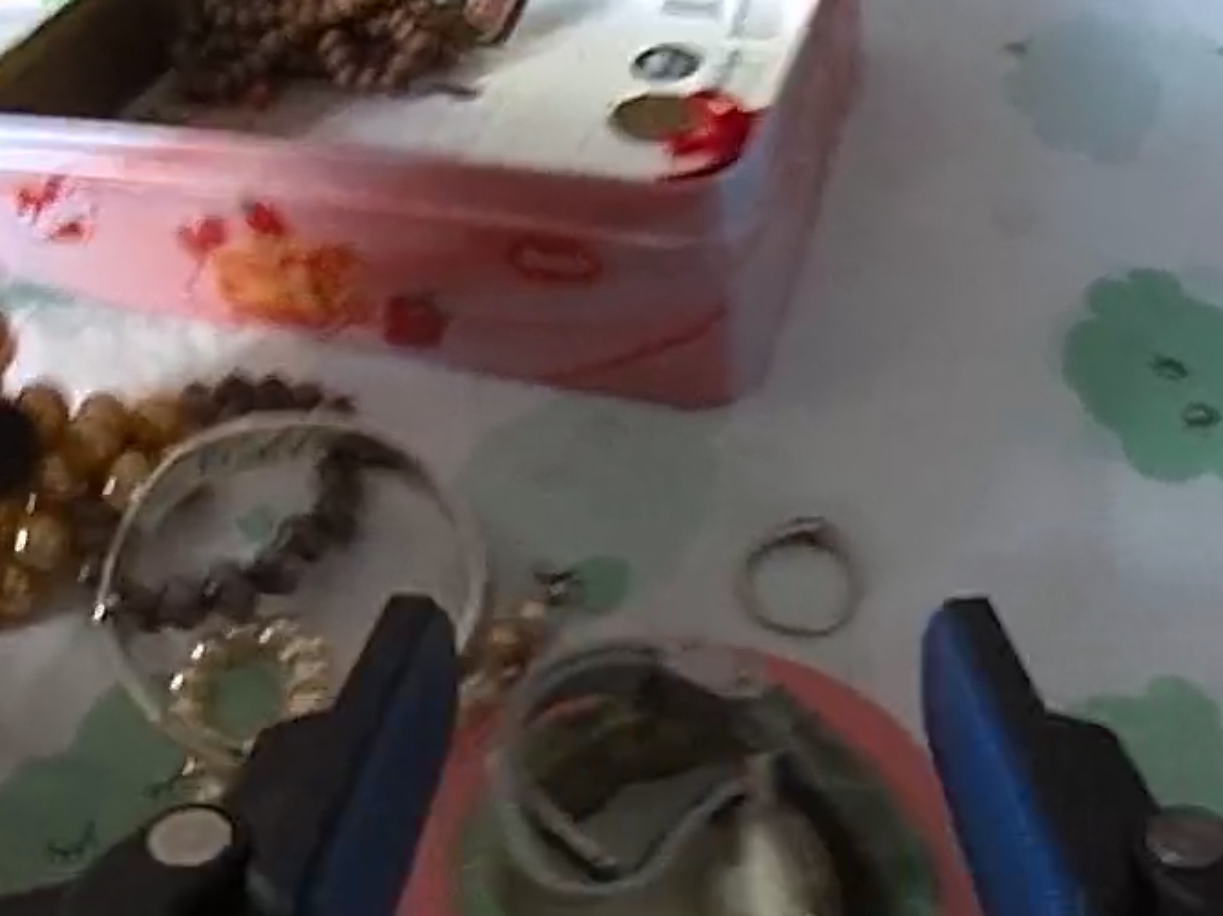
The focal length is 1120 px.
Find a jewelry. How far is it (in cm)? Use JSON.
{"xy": [815, 539], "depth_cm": 18.2}
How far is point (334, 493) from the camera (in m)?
0.189
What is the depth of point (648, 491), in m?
0.192
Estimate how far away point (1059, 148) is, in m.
0.261
